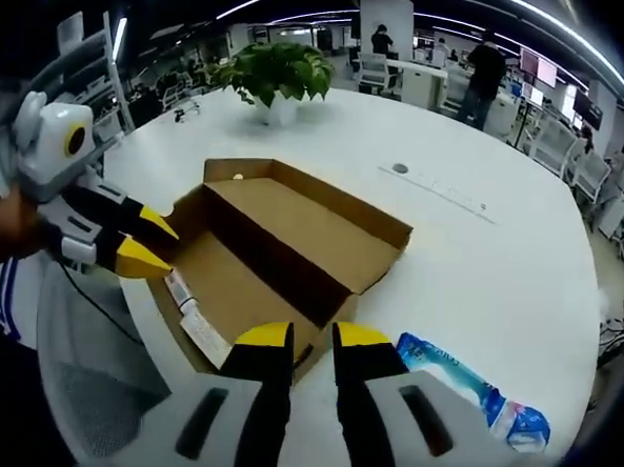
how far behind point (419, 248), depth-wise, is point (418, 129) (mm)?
299 millimeters
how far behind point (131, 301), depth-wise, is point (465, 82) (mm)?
1525 millimeters
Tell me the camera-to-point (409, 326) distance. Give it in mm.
245 millimeters
